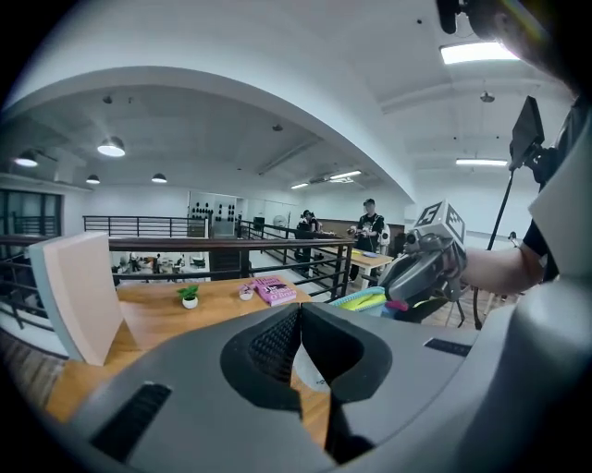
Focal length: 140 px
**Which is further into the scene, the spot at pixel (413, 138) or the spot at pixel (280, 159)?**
the spot at pixel (280, 159)

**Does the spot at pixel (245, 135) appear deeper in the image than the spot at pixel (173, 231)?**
no

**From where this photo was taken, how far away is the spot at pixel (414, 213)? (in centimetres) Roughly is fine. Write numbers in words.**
three hundred fifty-six centimetres

